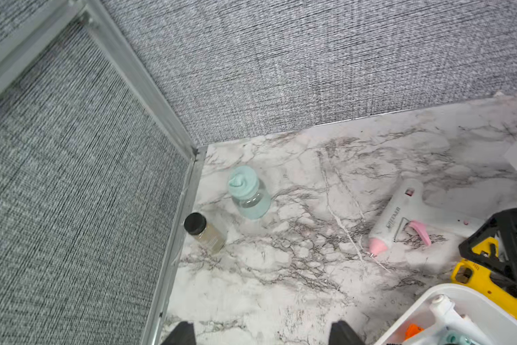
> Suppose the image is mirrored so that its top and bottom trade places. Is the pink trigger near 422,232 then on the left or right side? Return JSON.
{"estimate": "right"}
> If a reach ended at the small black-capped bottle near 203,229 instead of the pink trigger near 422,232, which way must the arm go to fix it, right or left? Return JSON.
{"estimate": "right"}
